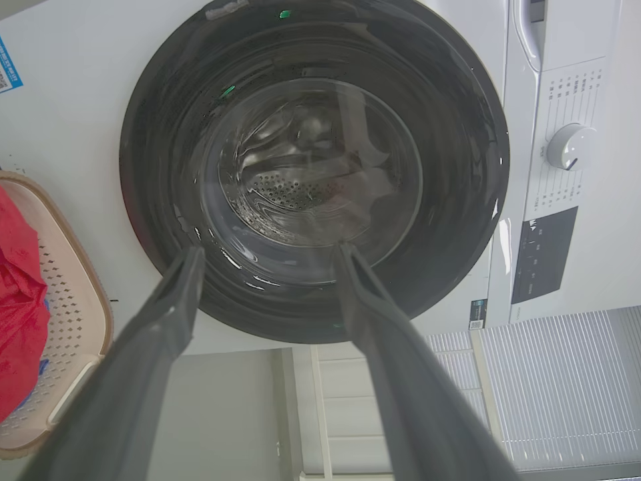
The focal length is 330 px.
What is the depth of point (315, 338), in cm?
52.8
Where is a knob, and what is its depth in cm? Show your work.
Location: (571, 144)
Endpoints: (566, 170), (575, 123)
Span in pixels = √((575 − 566)² + (170 − 123)²) = 48 px
Physical span ≈ 5.7 cm
Depth = focal length × physical span ÷ span in pixels = 330 × 5.7 ÷ 48 = 39.2 cm
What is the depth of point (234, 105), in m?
0.41
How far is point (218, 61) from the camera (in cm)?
35.7
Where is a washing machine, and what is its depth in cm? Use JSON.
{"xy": [266, 129], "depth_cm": 44.9}
